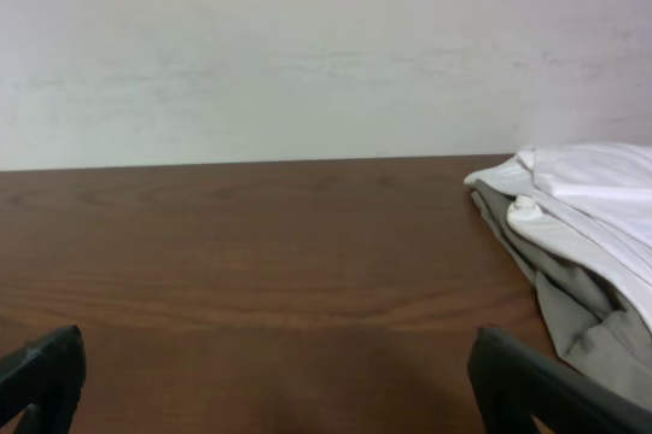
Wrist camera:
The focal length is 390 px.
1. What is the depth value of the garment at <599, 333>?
25.9 centimetres
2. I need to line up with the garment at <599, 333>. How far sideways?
Right by 21.6 centimetres
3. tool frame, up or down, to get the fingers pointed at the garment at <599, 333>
Down
